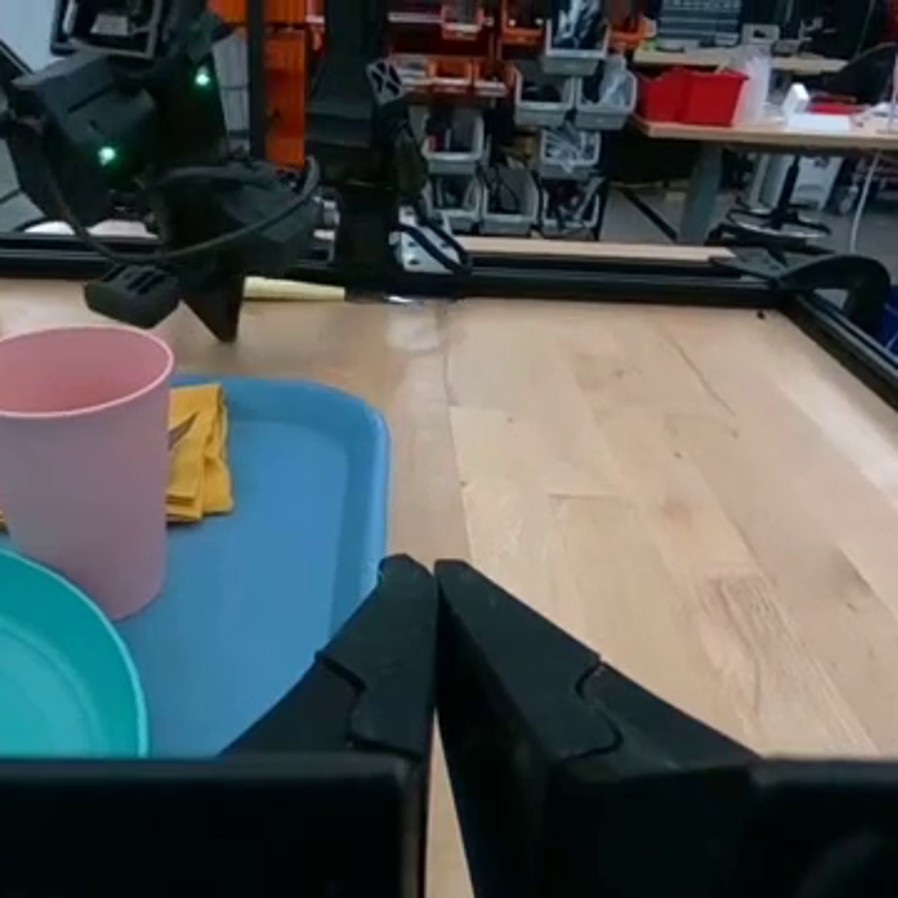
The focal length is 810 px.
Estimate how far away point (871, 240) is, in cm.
341.2
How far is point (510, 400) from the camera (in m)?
0.55
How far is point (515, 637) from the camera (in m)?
0.08
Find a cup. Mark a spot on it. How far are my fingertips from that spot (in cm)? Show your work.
Where the fingertips would meet: pixel (425, 593), depth ≈ 10.9 cm
Cup: pixel (58, 390), depth ≈ 35.4 cm
Forward = object depth - fingertip depth = 35.4 - 10.9 = 24.5 cm
Right of the fingertips ≈ -13.7 cm
Down from the fingertips ≈ -4.7 cm
Distance = √(forward² + right² + down²) = √(24.5² + (-13.7)² + (-4.7)²) = 28.5 cm
